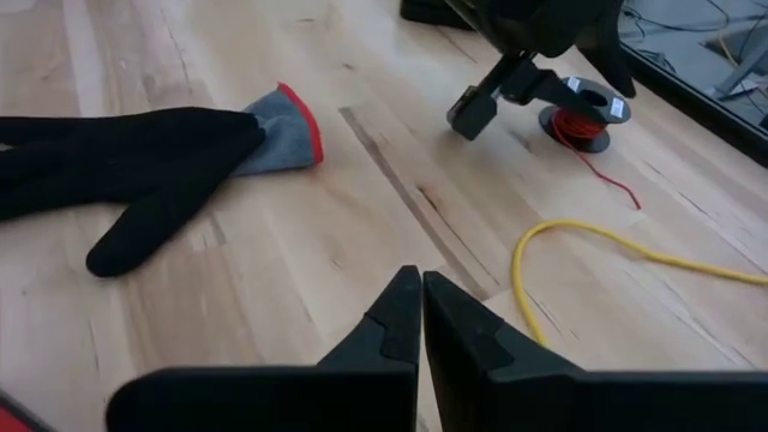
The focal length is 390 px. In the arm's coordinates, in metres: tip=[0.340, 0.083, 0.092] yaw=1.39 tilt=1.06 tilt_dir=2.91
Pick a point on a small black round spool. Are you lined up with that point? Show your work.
Small black round spool: pixel (617, 112)
Where the gripper would land if lowered straight down: (388, 392)
Offset right in the picture ≈ 0.194 m
Offset up in the picture ≈ 0.225 m
Picture right, in the arm's axes = (cos(yaw), sin(yaw)) = (cos(1.39), sin(1.39)) = (0.180, 0.984)
Picture up, in the arm's axes = (-sin(yaw), cos(yaw)) = (-0.984, 0.180)
Move = offset right × picture right + offset up × picture up = 0.194 × (0.180, 0.984) + 0.225 × (-0.984, 0.180) = (-0.186, 0.231) m
New position = tip + move = (0.340, 0.083) + (-0.186, 0.231) = (0.154, 0.314) m
Length of the move = √((-0.186)² + 0.231²) = 0.297 m
Lined up (within 0.02 m)? 0.297 ≥ 0.02, so no
